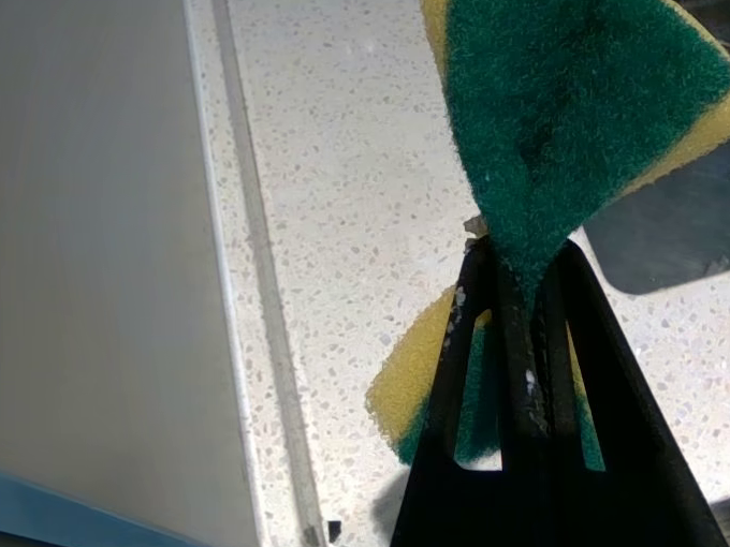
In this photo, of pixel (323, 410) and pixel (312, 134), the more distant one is pixel (312, 134).
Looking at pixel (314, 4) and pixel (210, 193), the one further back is pixel (314, 4).
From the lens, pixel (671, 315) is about 31.7 centimeters away.
